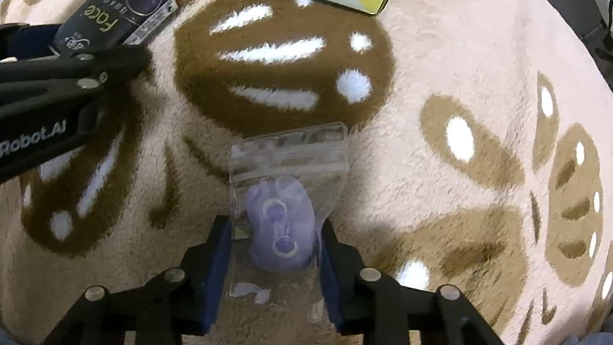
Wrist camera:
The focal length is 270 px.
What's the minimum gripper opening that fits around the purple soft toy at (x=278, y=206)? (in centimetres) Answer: 2.2
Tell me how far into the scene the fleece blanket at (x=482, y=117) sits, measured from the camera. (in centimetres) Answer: 10.6
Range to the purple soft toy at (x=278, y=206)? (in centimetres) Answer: 9.3
